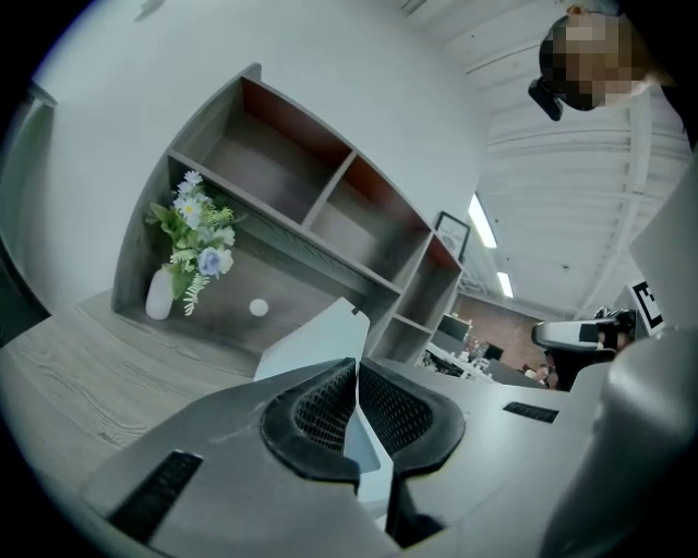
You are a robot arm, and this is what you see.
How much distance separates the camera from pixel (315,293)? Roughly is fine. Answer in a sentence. The distance between the lens and pixel (315,293) is 47 centimeters.
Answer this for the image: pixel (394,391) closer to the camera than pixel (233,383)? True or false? true
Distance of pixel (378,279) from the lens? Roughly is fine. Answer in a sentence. The distance from the camera to pixel (378,279) is 40 centimeters.
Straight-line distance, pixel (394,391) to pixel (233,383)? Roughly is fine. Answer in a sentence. The distance from pixel (394,391) to pixel (233,383) is 35 centimeters.
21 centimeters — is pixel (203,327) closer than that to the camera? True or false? false
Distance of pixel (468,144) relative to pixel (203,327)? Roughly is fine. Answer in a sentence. The estimated distance from pixel (468,144) to pixel (203,327) is 144 centimeters.
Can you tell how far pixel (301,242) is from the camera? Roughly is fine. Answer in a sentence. Measured from the camera, pixel (301,242) is 40 centimeters away.
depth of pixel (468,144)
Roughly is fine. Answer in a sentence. The scene depth at pixel (468,144) is 68 centimeters.
